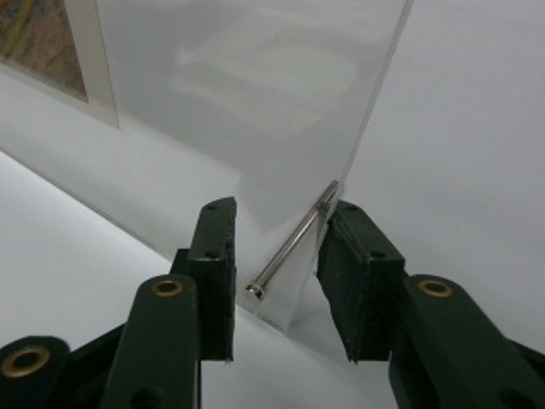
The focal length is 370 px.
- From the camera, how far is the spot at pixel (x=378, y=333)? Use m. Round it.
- approximately 0.08 meters
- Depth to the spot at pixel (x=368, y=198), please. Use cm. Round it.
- approximately 17 centimeters
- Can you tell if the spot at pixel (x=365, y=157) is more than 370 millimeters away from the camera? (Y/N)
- N
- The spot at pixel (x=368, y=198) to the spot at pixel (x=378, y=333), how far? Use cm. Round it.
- approximately 9 centimeters
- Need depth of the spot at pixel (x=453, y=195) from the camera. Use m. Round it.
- approximately 0.17 meters
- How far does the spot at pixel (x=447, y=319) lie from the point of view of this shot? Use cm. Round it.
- approximately 6 centimeters
